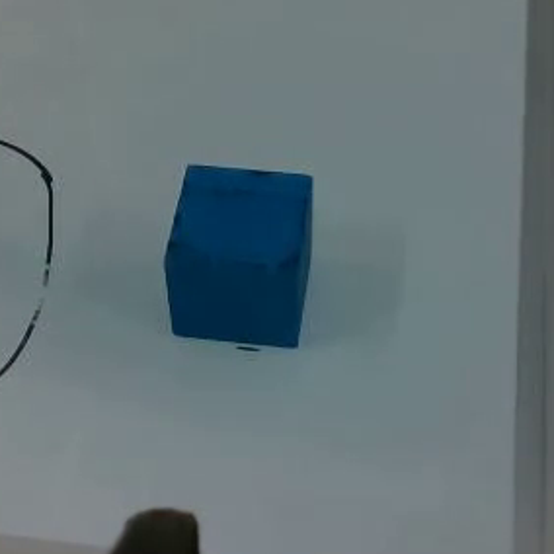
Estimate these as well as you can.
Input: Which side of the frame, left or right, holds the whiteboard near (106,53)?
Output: left
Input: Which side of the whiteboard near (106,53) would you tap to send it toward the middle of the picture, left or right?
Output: left
